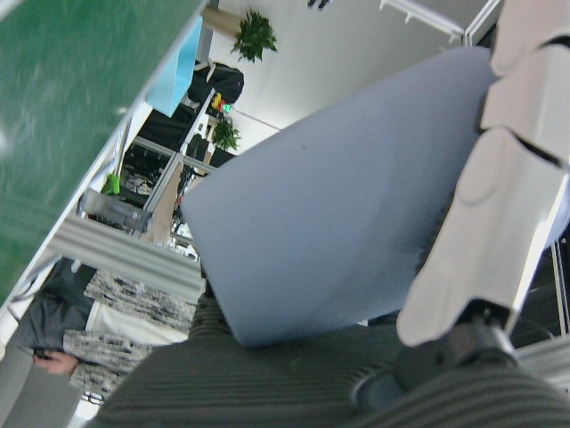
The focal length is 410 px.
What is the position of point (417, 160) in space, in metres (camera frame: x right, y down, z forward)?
(0.047, -0.020, 0.147)

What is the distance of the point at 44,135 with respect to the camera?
1.170ft

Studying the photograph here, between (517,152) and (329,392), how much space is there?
0.232 ft

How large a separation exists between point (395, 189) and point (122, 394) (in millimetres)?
113

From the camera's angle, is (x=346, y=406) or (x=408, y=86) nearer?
(x=346, y=406)

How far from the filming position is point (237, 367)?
121mm

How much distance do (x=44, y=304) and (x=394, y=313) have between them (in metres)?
1.486

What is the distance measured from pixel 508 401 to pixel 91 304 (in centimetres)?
151.3

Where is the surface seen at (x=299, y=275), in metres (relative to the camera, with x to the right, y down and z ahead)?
(0.005, 0.020, 0.146)

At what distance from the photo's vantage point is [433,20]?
1402mm

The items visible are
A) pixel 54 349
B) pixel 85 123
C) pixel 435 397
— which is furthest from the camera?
pixel 54 349

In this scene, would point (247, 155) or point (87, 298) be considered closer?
point (247, 155)

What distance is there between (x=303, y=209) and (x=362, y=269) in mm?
32

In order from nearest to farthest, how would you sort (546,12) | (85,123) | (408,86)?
(546,12), (408,86), (85,123)

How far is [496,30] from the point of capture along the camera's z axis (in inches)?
4.28

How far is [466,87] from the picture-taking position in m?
0.128

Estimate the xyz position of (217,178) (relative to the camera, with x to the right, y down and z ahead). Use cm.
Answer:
(-2.6, -1.4, 15.5)

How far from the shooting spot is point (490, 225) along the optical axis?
0.293 feet

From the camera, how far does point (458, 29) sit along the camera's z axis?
1.411m

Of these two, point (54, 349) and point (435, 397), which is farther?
point (54, 349)

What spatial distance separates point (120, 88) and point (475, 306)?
0.487 meters

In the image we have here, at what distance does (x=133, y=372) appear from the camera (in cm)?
12.1

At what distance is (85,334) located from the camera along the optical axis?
1.334m
